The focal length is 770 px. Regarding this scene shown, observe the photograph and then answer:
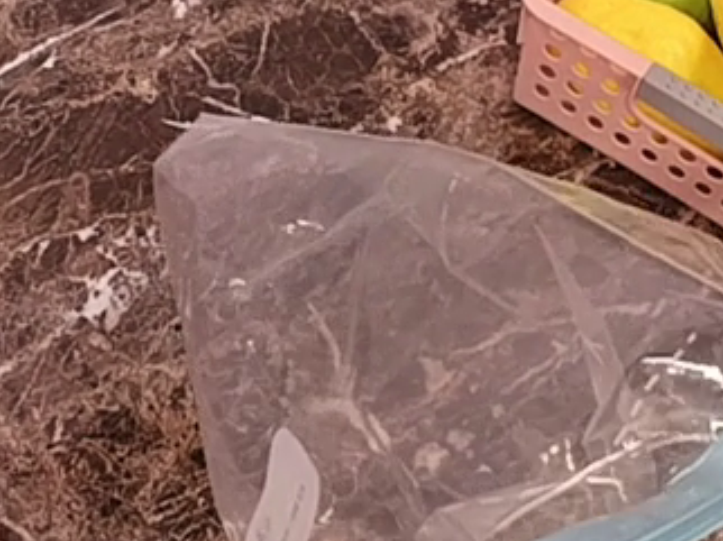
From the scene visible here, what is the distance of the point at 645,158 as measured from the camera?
336mm

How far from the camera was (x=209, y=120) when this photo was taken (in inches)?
14.60

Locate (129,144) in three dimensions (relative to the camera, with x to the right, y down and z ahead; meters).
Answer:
(-0.116, -0.061, 0.368)

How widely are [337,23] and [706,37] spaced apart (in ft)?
0.622

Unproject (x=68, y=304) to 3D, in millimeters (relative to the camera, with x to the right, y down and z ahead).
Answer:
(-134, 15, 335)

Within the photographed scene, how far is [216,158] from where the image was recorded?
339 mm

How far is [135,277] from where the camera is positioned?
34.0 cm

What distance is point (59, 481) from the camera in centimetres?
30.4

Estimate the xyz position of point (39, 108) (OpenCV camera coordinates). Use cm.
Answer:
(-17.2, -8.3, 37.9)

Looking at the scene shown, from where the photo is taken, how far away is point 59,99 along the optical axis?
0.381m

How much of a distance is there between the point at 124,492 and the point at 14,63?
0.796 feet

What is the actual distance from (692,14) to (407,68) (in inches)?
5.69

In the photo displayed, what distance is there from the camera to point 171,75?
1.260 ft

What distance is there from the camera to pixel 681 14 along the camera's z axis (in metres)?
0.302

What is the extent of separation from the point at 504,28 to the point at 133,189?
0.209 metres

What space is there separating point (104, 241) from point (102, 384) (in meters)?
0.068

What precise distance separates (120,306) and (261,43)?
15.5cm

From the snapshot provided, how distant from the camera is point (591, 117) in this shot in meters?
0.338
